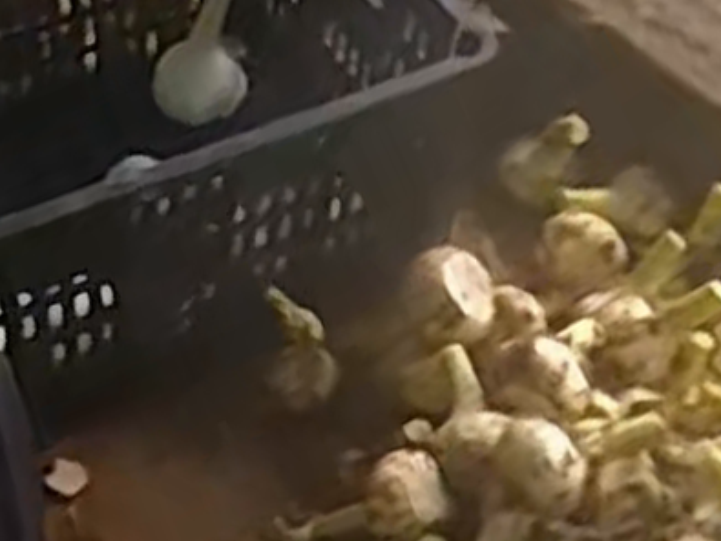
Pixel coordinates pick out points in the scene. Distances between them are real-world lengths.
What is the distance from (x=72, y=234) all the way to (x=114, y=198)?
0.046 metres

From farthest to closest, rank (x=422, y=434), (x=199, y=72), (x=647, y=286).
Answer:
(x=199, y=72) > (x=647, y=286) > (x=422, y=434)

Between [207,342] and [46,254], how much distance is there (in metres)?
0.173

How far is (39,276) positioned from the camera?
2.661 feet

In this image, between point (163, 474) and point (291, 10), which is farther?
point (291, 10)

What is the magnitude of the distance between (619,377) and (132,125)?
469mm

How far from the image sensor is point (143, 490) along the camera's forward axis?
91.3 cm

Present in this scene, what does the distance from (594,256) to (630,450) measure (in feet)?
0.835

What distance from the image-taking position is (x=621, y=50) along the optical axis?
1.071 metres

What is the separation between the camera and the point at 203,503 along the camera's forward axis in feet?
3.010

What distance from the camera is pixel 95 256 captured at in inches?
32.61

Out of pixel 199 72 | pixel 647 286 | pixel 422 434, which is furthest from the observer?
pixel 199 72

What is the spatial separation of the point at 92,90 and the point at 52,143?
0.056m

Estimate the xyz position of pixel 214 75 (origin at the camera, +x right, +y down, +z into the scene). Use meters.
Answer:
(-0.120, -0.160, 1.106)

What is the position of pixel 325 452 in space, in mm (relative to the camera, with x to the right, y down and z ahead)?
(-24, 125, 927)

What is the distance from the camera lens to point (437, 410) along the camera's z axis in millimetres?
923

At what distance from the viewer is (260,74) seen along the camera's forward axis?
114.5 cm

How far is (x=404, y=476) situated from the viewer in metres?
0.811

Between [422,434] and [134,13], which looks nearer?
[422,434]

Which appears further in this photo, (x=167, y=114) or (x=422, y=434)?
(x=167, y=114)

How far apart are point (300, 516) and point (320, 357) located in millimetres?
110

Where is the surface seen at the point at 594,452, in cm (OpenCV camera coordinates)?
(13.6, 10.6, 80.2)

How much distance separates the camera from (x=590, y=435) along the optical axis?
2.691 ft
